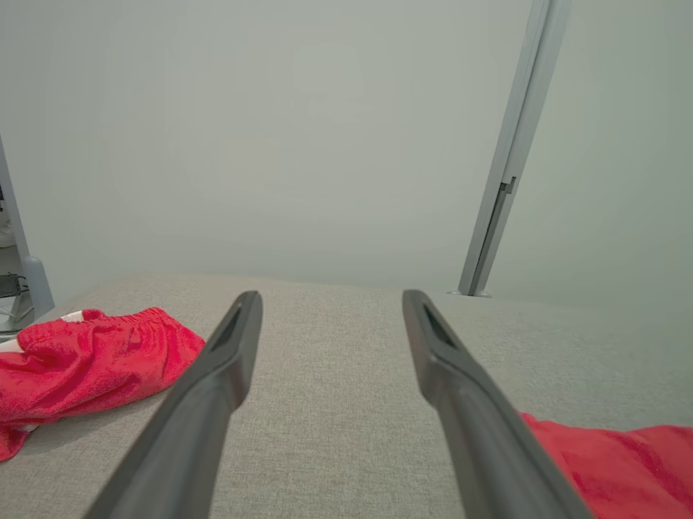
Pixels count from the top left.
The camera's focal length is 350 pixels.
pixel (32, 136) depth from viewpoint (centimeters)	66
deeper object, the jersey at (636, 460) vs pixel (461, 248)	pixel (461, 248)
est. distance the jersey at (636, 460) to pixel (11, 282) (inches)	56
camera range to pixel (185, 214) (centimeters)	73
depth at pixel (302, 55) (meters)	0.63
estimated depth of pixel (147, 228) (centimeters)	74
